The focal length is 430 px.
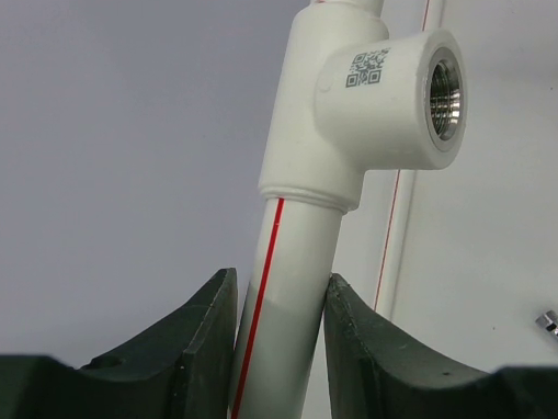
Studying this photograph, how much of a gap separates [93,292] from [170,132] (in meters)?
0.230

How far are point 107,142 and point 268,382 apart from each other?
0.447m

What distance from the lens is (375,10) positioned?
0.473 ft

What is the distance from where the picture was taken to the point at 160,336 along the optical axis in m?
0.088

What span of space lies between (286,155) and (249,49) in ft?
1.628

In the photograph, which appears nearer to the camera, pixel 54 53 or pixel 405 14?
pixel 54 53

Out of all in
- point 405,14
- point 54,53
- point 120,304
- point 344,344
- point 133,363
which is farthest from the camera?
point 405,14

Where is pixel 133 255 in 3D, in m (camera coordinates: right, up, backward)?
(-0.195, -0.061, -0.567)

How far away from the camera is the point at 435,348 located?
0.472m

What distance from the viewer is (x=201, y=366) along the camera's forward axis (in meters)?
0.085

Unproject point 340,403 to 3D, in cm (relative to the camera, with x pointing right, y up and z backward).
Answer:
(1.5, -4.8, -10.4)

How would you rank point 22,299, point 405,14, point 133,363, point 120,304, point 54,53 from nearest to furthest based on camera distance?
1. point 133,363
2. point 54,53
3. point 22,299
4. point 120,304
5. point 405,14

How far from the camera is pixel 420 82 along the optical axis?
0.112 metres

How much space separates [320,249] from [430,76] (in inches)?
2.29

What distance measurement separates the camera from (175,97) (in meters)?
0.541

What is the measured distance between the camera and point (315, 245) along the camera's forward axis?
0.133 m

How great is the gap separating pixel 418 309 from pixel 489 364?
96 millimetres

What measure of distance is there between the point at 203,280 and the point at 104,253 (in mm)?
163

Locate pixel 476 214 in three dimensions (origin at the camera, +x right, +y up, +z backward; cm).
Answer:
(22.2, -0.6, -48.2)

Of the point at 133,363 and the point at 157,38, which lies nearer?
the point at 133,363

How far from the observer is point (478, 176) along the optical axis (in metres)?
0.492

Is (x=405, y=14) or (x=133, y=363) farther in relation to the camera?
(x=405, y=14)

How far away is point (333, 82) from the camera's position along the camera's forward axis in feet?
0.413
